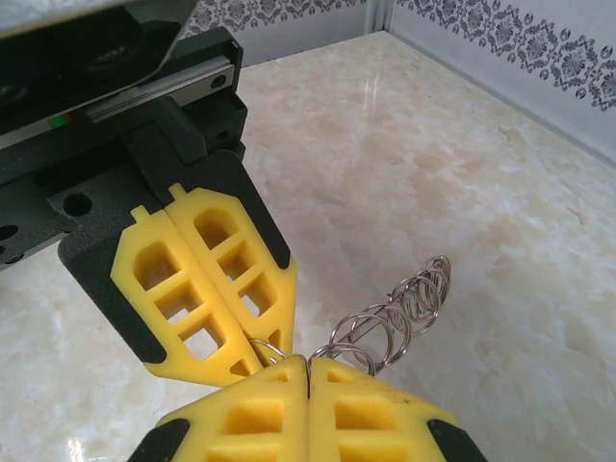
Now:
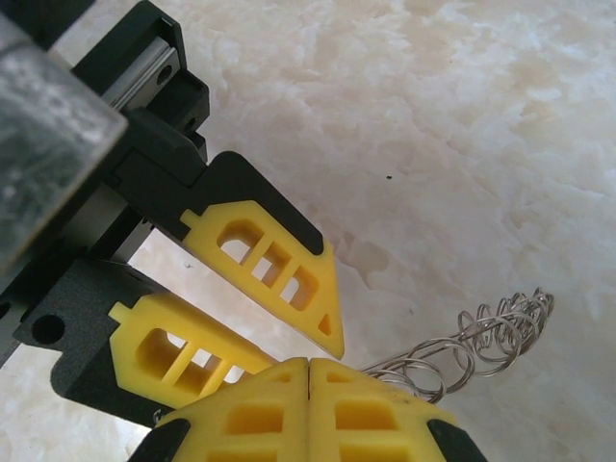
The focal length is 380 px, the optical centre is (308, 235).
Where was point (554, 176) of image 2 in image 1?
[516, 318]
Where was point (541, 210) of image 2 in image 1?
[504, 343]
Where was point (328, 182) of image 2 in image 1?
[340, 289]
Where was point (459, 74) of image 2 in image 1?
[451, 223]
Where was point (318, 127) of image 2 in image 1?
[337, 243]
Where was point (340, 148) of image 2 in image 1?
[353, 263]
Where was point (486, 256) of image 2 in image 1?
[459, 373]
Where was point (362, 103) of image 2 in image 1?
[374, 230]
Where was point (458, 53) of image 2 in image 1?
[452, 206]
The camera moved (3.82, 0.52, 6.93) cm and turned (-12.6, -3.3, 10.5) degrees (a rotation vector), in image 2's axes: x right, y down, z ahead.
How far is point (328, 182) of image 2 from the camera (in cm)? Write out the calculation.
Match in image 1: (340, 289)
Lens distortion: small
Without the rotation = (340, 289) rotated by (12.6, 3.3, -10.5) degrees = (364, 197)
Disparity in x = 364 - 328 = 36 px
Pixels from centre = 364 - 308 = 56 px
Depth = (focal length * move right - pixels from centre * move ahead) / disparity = (380 * 3.82 - 56 * 6.93) / 36 = (1451.6 - 388.08) / 36 = 1063.52 / 36 = 29.5 cm
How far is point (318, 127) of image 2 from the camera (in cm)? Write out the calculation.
Match in image 1: (337, 243)
Lens distortion: small
Without the rotation = (337, 243) rotated by (12.6, 3.3, -10.5) degrees = (353, 151)
Disparity in x = 353 - 318 = 35 px
Pixels from centre = 353 - 308 = 45 px
Depth = (focal length * move right - pixels from centre * move ahead) / disparity = (380 * 3.82 - 45 * 6.93) / 35 = (1451.6 - 311.85) / 35 = 1139.75 / 35 = 32.6 cm
